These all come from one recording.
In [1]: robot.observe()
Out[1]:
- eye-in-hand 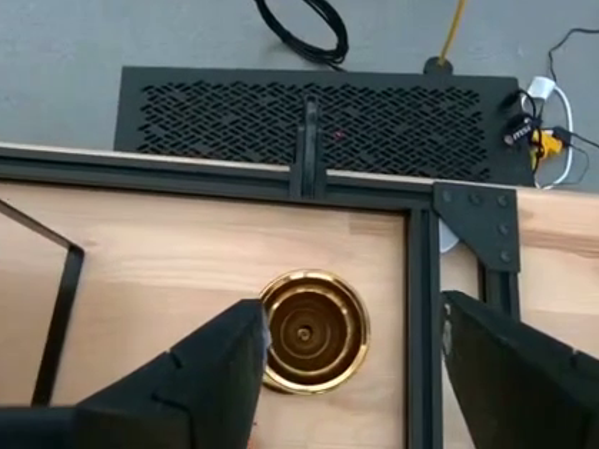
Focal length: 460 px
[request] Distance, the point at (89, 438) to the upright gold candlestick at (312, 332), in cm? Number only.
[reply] 28.2
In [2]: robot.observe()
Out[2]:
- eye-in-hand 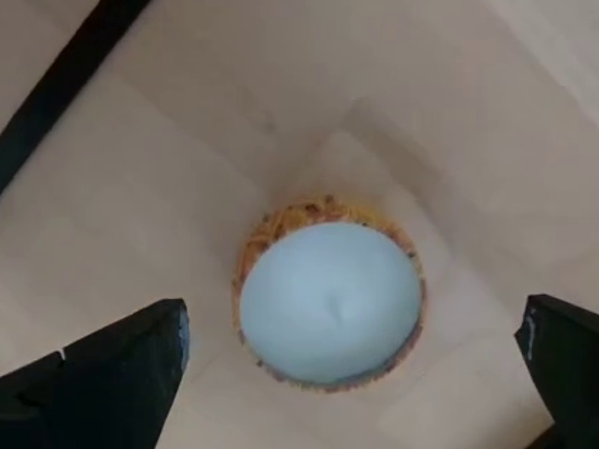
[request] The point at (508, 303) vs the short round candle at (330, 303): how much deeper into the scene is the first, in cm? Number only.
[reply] 4.3
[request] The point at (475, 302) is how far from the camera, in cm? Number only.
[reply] 18.3
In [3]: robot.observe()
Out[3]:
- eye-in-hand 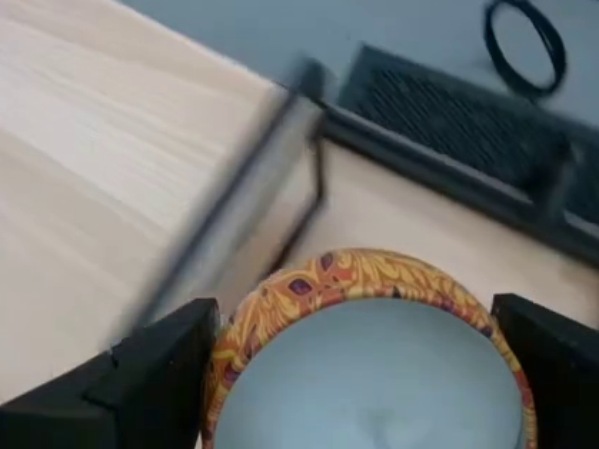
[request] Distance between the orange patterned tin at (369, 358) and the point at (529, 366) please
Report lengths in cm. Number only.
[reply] 3.3
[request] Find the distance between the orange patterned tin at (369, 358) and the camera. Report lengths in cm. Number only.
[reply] 7.8
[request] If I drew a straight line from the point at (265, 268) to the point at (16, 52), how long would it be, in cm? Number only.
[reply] 20.9
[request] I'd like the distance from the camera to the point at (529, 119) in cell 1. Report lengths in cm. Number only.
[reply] 67.0
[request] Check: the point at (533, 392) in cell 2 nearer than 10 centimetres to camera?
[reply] no
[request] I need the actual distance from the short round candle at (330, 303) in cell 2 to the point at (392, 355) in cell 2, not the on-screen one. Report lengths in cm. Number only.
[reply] 2.9
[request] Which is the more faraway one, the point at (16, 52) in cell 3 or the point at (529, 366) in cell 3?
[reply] point at (16, 52) in cell 3
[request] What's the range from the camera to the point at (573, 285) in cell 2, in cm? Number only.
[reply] 18.2
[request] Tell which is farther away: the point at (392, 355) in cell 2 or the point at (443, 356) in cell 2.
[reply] point at (443, 356) in cell 2
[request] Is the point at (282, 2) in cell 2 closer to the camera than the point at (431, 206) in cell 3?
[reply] yes
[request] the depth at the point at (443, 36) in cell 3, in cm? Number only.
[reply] 127.3
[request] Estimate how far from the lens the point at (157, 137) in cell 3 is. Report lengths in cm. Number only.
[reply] 22.6
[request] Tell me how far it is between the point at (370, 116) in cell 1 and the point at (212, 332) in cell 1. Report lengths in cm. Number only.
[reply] 64.6
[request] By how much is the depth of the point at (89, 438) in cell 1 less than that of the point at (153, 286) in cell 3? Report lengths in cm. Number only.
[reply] 16.6
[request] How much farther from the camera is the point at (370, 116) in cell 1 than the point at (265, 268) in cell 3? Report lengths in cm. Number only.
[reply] 33.0
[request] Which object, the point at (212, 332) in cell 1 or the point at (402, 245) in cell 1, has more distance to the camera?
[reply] point at (402, 245) in cell 1
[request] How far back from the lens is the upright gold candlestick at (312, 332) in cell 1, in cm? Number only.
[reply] 31.2
